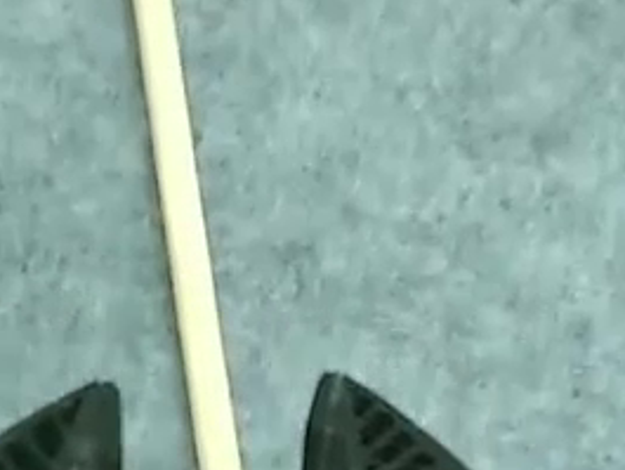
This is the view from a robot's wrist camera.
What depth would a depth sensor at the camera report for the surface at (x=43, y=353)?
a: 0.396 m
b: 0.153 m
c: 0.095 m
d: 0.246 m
b
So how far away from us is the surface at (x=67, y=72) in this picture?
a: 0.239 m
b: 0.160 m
b
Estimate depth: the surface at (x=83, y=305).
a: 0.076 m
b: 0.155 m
b
